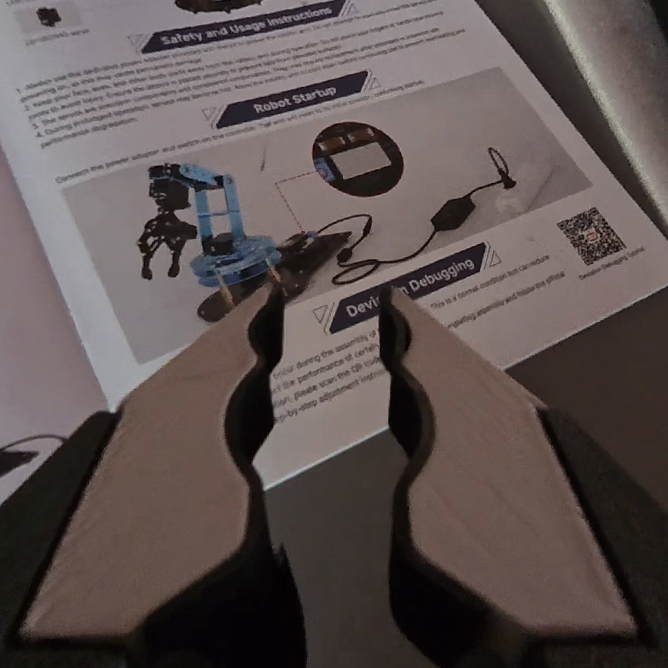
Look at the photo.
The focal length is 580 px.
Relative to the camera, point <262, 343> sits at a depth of twelve centimetres.
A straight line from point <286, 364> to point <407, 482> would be ten centimetres long.
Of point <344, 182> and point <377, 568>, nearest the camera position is point <377, 568>.
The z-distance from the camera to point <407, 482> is eight centimetres.
